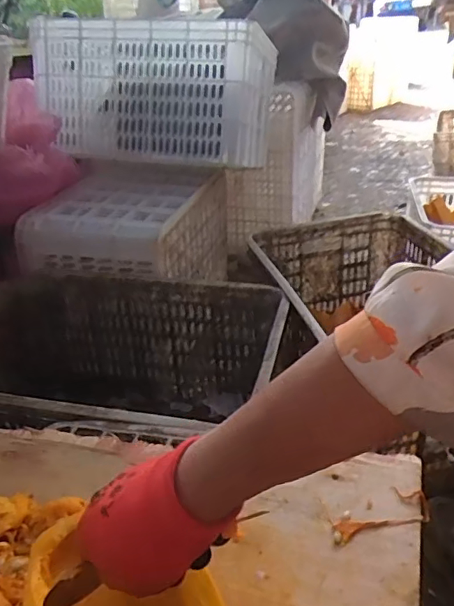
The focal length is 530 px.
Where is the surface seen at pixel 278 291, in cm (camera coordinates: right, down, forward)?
(8.5, -2.0, 87.3)

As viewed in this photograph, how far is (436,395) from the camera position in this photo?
263 mm

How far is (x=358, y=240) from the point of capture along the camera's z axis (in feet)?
3.72

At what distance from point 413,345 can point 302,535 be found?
278 millimetres

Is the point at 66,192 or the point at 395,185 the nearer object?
the point at 66,192

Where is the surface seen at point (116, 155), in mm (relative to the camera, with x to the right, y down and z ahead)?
(-237, -315, 1140)

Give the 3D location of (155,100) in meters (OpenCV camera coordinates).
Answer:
(-0.149, -0.419, 1.103)

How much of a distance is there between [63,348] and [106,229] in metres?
0.25

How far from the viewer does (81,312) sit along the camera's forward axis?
0.95 m

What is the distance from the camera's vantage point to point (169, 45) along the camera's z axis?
3.537ft

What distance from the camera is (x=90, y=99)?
1125mm

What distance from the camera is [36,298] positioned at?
3.051 ft

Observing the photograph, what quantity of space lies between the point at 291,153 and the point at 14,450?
114.2 centimetres

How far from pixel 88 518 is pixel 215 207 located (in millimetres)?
934

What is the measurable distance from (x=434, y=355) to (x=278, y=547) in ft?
0.91

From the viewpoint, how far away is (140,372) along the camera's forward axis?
1017 mm

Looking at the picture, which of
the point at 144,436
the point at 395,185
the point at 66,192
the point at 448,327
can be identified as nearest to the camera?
the point at 448,327

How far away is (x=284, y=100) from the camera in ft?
4.64

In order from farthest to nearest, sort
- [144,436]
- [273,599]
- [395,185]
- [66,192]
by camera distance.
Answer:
1. [395,185]
2. [66,192]
3. [144,436]
4. [273,599]

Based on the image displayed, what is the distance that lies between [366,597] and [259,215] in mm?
1210

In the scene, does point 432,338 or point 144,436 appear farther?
point 144,436

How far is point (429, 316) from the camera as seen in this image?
25.8 centimetres
